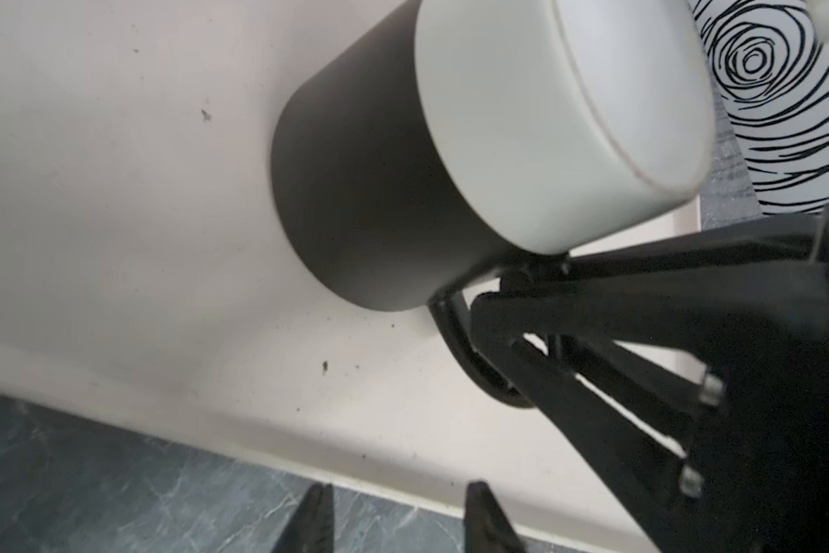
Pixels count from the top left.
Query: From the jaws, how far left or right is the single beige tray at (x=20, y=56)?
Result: Left: 9.6 cm
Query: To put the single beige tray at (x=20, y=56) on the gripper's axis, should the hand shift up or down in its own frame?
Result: Up
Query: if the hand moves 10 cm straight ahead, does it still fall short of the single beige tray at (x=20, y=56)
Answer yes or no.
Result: No
